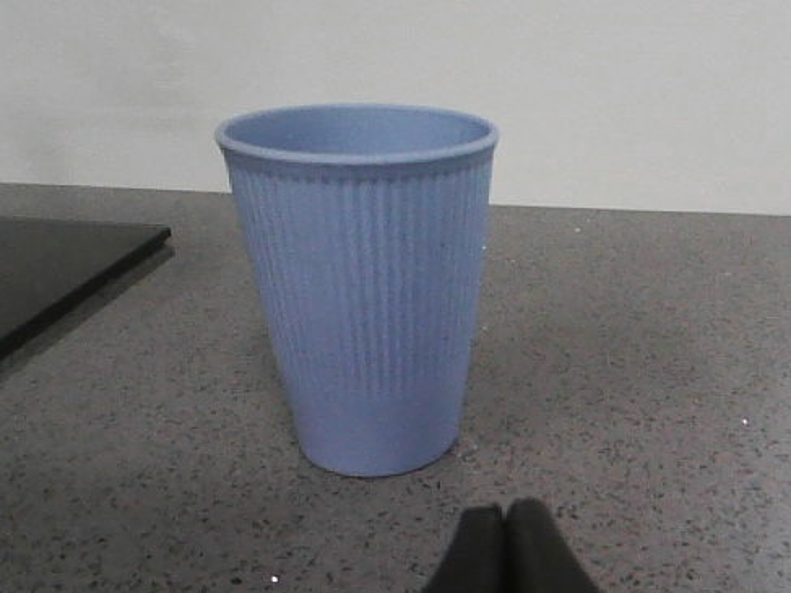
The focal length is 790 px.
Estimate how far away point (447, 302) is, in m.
0.236
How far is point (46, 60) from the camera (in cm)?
53.6
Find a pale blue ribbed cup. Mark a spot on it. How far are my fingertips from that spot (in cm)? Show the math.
Where the fingertips would meet: pixel (517, 562), depth: about 11.7 cm
Pale blue ribbed cup: pixel (361, 197), depth: about 20.9 cm
Ahead = object depth - fingertip depth = 20.9 - 11.7 = 9.2 cm
Right of the fingertips: about -4.1 cm
Down from the fingertips: about -7.1 cm
Distance = sqrt(ahead^2 + right^2 + down^2) = sqrt(9.2^2 + (-4.1)^2 + (-7.1)^2) = 12.3 cm
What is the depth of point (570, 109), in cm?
53.4
